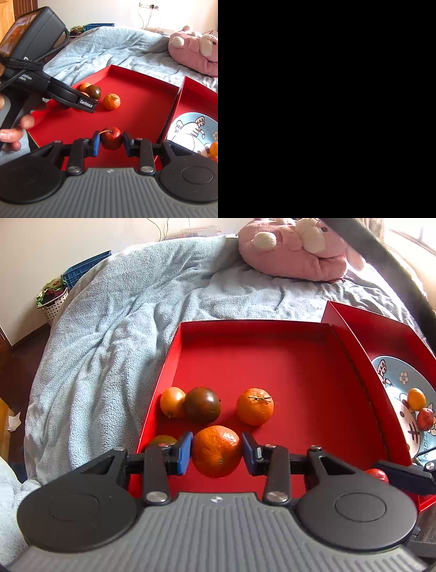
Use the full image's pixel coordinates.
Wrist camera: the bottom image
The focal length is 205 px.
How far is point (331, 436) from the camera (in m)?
0.20
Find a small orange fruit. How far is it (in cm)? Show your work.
Position in the image: (172, 402)
Endpoints: (171, 418), (173, 386)
Apparent size = sqrt((173 - 171)^2 + (418 - 386)^2) = 32 px
True size: about 3.5 cm
Depth = focal length * true size / apparent size = 205 * 3.5 / 32 = 22.4 cm
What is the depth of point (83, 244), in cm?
121.8
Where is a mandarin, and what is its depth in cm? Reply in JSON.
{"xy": [217, 451], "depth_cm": 12.7}
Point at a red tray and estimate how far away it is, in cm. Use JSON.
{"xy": [272, 329], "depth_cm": 31.1}
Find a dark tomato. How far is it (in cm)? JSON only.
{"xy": [202, 404], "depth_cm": 20.6}
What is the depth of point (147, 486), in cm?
6.5
